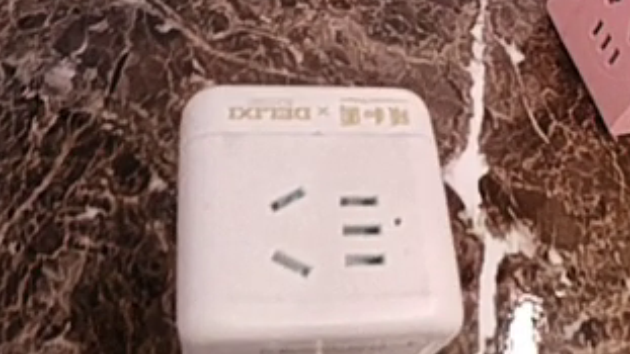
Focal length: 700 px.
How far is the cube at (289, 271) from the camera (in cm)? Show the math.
Real span ≈ 5.5 cm
Edges: (177, 271), (456, 271)
Apparent span = 456 - 177 = 279 px
Distance = focal length * real span / apparent span = 700 * 5.5 / 279 = 13.8 cm
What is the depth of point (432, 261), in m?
0.13
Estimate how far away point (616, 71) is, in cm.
20.9
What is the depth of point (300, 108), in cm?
14.7
